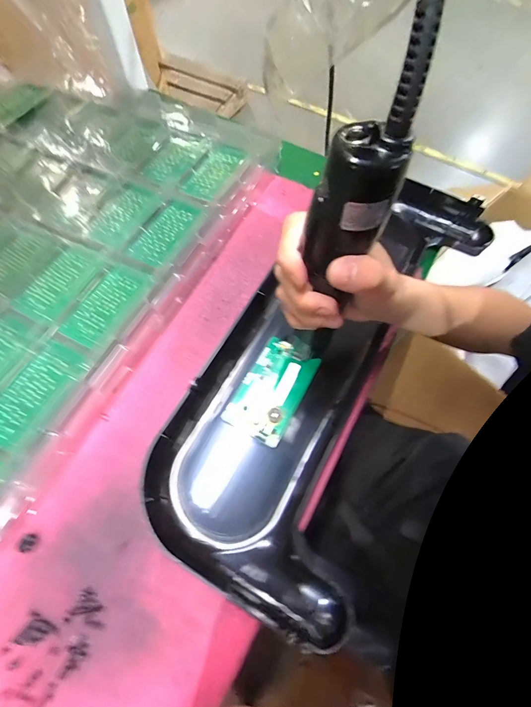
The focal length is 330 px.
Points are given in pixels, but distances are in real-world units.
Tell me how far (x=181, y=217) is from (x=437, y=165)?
161.5cm

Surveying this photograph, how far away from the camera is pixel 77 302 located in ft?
1.205

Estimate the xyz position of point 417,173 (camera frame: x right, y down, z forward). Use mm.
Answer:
(745, -884, 1618)

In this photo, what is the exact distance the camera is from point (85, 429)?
0.326m

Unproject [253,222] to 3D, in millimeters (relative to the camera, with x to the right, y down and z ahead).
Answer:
(-16, -177, 446)

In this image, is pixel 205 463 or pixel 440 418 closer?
pixel 205 463

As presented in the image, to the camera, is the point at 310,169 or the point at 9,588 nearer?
the point at 9,588

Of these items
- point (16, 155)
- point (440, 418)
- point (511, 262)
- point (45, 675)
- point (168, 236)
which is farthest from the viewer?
point (511, 262)

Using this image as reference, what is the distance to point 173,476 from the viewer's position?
30.3 centimetres

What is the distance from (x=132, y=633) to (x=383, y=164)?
1.221 feet

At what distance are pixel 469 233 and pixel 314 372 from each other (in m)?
0.279

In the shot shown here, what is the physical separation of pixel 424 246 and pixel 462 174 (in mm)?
1500

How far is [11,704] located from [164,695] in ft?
0.377

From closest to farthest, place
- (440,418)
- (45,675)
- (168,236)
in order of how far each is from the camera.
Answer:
(45,675) < (168,236) < (440,418)

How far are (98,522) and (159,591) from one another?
0.270ft

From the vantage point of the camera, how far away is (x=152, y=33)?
1.282 m

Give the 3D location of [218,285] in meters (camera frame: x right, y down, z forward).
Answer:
(-0.058, -0.084, 0.408)

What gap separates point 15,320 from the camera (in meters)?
0.357

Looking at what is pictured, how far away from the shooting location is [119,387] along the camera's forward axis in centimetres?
34.3

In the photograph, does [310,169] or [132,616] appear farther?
[310,169]

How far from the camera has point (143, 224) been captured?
41.5 centimetres

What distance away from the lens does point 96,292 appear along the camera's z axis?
1.230 ft

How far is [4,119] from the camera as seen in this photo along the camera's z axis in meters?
0.479
